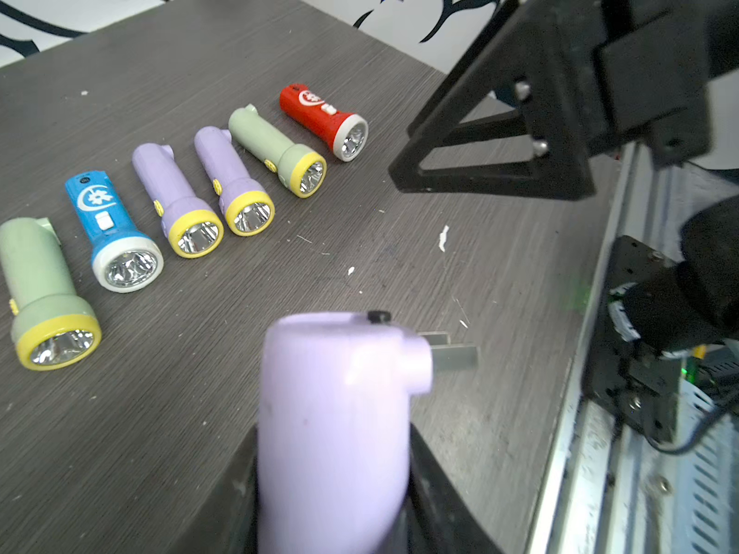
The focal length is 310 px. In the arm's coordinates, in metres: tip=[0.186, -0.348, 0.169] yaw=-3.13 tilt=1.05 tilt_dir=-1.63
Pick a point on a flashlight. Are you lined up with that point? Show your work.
Flashlight: pixel (335, 423)
Where the gripper would land, going straight down: (327, 441)
Error right in the image ≈ -0.002 m
Error up in the image ≈ 0.000 m
Image right, in the arm's axes = (cos(yaw), sin(yaw)) = (cos(-3.13), sin(-3.13)) = (-1.000, -0.012)
Image up, in the arm's axes = (-sin(yaw), cos(yaw)) = (0.012, -1.000)
Move = error right × image right + error up × image up = -0.002 × (-1.000, -0.012) + 0.000 × (0.012, -1.000) = (0.002, 0.000) m
Target = tip + move = (0.186, -0.348) + (0.002, 0.000) = (0.188, -0.348) m
Distance to move = √(0.002² + 0.000²) = 0.002 m
Lined up (within 0.02 m)? 0.002 < 0.02, so yes
